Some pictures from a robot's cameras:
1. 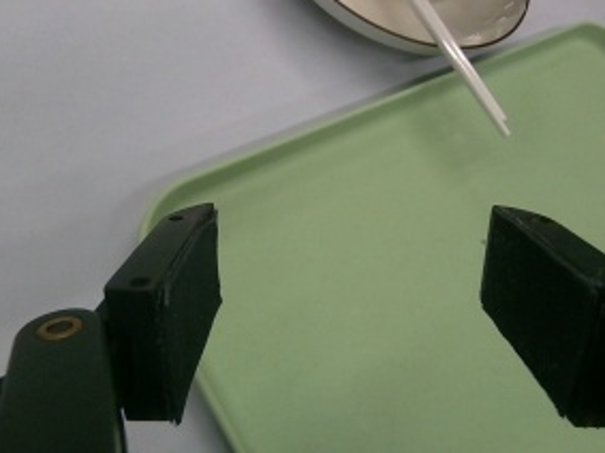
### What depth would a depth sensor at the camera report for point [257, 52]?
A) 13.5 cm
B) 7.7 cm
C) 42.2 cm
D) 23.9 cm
D

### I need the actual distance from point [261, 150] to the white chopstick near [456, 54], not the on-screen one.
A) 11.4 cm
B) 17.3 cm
A

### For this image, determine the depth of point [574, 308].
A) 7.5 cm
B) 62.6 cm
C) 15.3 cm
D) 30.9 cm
A

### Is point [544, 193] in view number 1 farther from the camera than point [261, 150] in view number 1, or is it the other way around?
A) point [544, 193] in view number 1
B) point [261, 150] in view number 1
A

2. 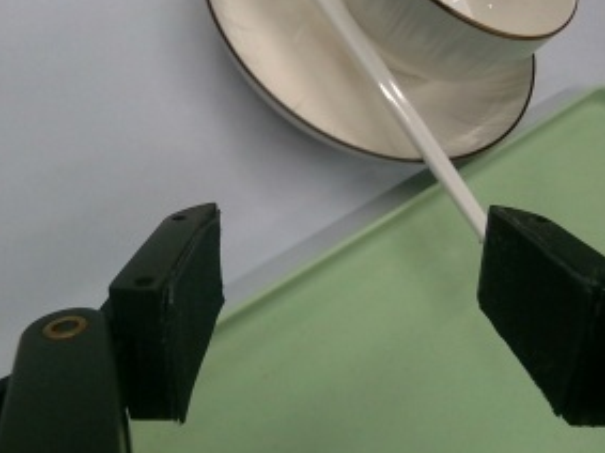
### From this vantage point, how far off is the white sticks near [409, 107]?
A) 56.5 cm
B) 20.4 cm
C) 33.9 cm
B

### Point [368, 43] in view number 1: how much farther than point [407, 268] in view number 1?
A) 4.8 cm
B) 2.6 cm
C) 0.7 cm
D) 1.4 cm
A

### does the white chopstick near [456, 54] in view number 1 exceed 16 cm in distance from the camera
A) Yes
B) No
A

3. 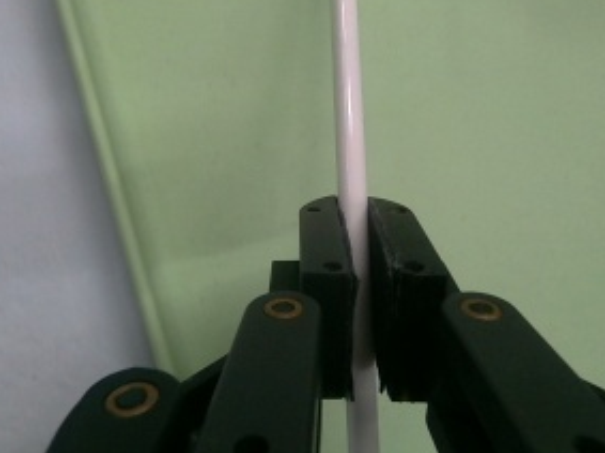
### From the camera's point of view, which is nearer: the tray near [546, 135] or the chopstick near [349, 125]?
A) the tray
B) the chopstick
B

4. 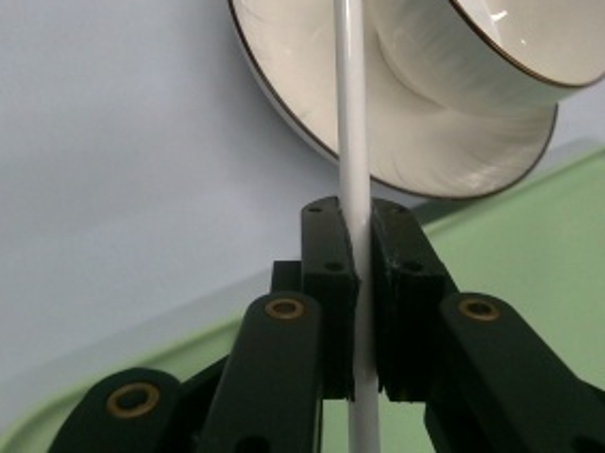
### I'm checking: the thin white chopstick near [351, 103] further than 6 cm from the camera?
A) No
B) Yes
B

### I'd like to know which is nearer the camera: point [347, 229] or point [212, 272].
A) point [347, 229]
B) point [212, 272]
A

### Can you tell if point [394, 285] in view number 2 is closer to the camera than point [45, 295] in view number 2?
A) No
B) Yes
A

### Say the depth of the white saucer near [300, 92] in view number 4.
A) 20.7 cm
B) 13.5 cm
A

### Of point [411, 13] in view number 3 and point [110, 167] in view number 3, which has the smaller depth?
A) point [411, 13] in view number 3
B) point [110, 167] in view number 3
B

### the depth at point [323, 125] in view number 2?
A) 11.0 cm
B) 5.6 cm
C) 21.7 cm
C

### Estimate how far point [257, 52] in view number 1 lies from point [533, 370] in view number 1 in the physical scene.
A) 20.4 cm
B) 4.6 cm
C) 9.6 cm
A

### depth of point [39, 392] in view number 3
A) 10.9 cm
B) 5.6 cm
A

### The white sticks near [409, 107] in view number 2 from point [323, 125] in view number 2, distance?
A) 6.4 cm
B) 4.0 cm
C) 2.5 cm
B

